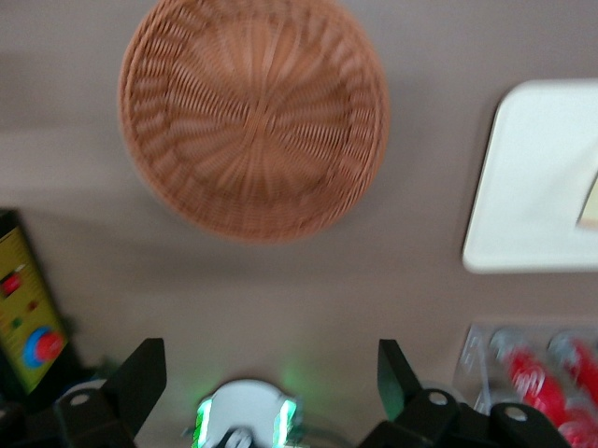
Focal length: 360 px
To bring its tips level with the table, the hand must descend 34 centimeters.
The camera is 45 centimeters above the table.
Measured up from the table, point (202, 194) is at 3 centimeters.
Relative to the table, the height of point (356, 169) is 4 centimeters.
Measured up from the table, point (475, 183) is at 0 centimeters.
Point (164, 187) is 5 centimeters above the table.
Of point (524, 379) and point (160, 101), point (160, 101) is lower.
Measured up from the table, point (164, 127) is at 2 centimeters.
